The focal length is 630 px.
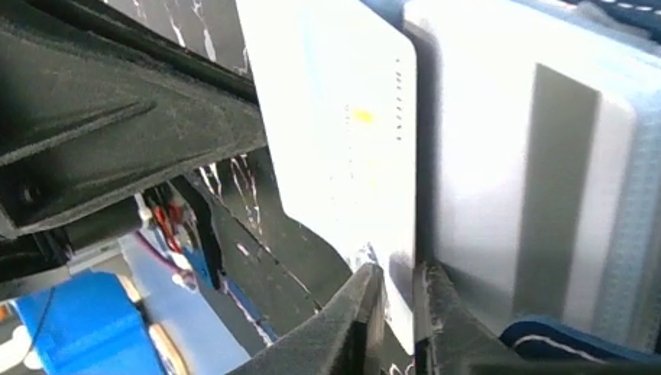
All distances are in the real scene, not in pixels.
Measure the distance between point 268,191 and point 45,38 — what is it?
0.352ft

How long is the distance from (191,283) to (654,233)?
1.419ft

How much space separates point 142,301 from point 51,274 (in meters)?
0.431

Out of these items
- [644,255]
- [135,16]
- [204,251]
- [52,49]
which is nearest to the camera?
[644,255]

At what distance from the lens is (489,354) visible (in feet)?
0.279

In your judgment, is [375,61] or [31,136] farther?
[31,136]

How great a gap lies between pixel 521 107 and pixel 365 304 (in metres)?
0.050

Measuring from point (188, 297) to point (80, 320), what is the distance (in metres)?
0.329

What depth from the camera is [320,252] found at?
24.0cm

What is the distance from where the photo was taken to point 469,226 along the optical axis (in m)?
0.125

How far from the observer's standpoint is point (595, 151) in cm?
8.9

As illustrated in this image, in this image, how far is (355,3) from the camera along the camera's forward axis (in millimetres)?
130

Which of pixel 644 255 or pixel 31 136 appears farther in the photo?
pixel 31 136

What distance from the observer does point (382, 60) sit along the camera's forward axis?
129 millimetres

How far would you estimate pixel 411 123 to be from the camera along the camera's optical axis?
127 mm

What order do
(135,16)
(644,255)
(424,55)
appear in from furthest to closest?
(135,16) > (424,55) > (644,255)

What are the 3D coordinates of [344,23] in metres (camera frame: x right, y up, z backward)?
(0.004, 0.035, -0.137)

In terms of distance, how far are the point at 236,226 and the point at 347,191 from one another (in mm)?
180

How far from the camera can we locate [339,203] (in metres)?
0.174

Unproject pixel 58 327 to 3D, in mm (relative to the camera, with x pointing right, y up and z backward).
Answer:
(-310, -163, -775)

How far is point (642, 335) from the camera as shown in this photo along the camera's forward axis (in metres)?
0.097

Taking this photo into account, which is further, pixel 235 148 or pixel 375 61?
pixel 235 148

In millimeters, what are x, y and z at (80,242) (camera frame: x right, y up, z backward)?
(-152, -34, -414)
